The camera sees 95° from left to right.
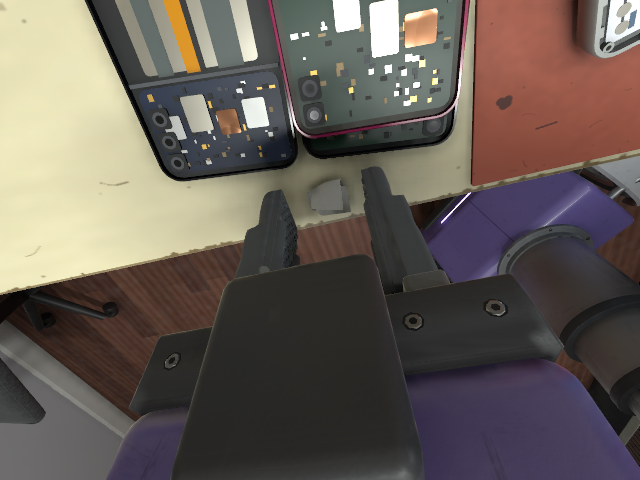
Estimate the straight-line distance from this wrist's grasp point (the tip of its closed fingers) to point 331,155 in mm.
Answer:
24

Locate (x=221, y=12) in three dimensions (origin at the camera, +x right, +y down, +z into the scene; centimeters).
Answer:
(-4.1, -9.4, 12.2)

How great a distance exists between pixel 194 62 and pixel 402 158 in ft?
0.36

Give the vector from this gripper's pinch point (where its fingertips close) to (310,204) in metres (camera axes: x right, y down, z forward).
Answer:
(-0.009, 0.000, 0.017)

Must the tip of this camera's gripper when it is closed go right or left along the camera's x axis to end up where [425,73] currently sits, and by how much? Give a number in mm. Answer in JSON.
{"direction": "right", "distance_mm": 41}

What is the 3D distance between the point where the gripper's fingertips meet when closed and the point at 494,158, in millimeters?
94

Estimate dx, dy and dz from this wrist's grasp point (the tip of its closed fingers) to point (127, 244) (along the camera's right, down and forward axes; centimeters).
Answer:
(-13.1, 2.4, 3.7)

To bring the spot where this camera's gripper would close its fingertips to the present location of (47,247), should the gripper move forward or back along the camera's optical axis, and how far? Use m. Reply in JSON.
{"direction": "forward", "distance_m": 0.038}

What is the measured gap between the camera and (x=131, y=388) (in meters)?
1.66

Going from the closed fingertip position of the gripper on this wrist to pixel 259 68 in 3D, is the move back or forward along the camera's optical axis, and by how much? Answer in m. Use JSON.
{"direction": "back", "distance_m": 0.026}

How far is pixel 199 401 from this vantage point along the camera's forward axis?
1.66 inches

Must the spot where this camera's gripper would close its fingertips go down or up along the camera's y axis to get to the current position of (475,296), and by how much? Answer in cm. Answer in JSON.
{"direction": "down", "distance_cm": 3.4}

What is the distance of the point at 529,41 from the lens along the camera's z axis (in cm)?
12.9

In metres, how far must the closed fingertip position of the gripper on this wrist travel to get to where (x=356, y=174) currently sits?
0.03

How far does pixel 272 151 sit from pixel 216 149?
29 mm

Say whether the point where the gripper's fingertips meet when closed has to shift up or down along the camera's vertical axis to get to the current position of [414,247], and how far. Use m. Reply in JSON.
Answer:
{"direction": "down", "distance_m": 0.023}

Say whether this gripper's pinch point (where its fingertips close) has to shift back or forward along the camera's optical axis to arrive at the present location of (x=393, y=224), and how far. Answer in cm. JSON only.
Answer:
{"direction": "back", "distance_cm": 5.0}

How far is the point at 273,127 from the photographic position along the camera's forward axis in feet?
0.48

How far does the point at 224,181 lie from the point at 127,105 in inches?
2.26

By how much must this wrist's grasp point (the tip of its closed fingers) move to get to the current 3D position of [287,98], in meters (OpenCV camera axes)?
(-0.019, -0.046, -0.020)
